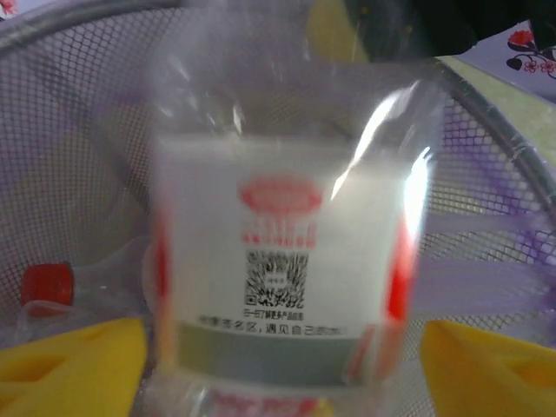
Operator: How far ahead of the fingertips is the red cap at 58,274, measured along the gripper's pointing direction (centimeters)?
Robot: 7.4
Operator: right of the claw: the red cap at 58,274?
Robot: No
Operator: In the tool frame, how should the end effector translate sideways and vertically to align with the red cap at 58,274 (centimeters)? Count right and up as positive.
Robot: -12.4, -5.0
